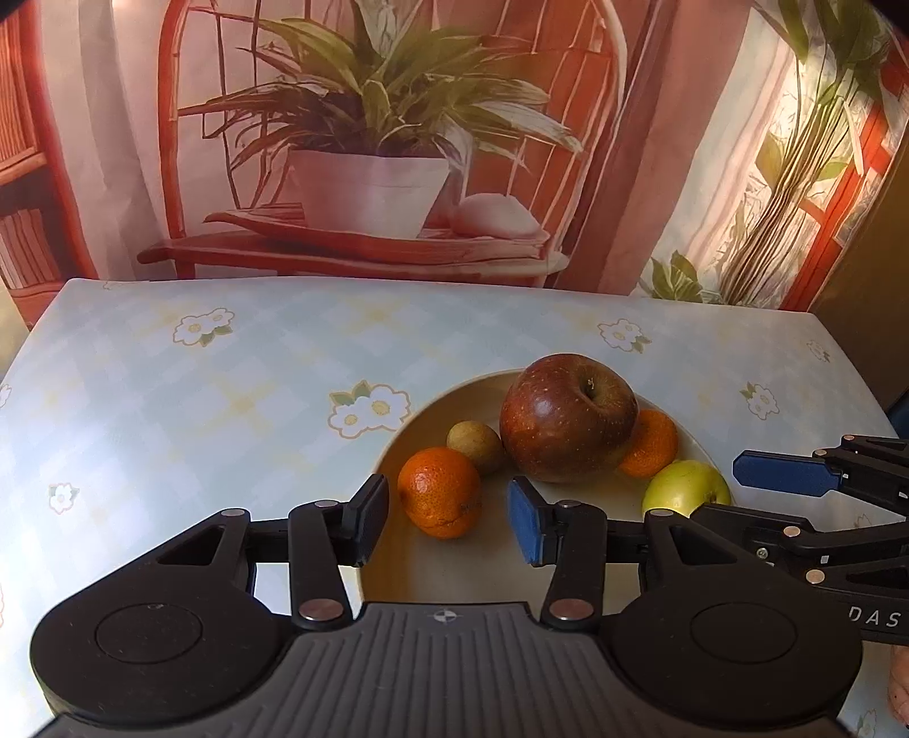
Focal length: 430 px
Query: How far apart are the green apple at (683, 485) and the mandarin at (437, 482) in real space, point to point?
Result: 4.5 in or so.
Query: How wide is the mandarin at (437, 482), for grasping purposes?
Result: Close to 1.3 in.
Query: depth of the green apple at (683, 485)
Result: Roughly 6.8 in.
